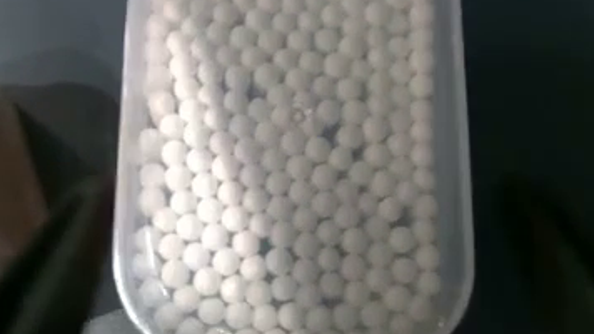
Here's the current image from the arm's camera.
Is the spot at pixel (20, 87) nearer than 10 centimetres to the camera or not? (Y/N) N.
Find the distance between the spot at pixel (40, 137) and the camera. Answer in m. Its depth is about 0.177 metres.
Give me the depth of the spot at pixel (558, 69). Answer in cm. 20.0 centimetres from the camera.
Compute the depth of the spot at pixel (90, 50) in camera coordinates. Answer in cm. Roughly 19.0 centimetres.
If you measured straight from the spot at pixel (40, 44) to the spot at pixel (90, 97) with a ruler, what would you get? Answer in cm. About 2.7 centimetres.
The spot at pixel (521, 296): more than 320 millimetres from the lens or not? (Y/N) N.
